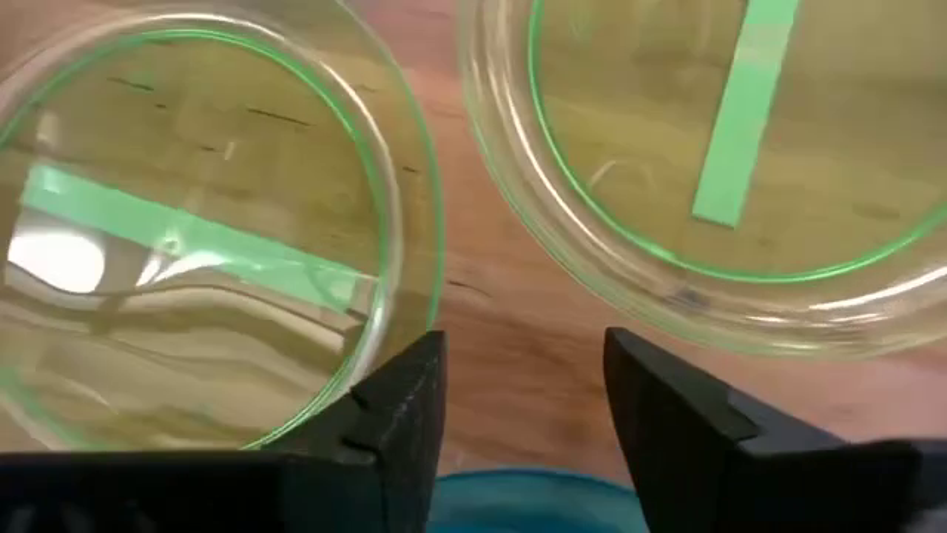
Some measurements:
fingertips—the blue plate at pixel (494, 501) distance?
42 mm

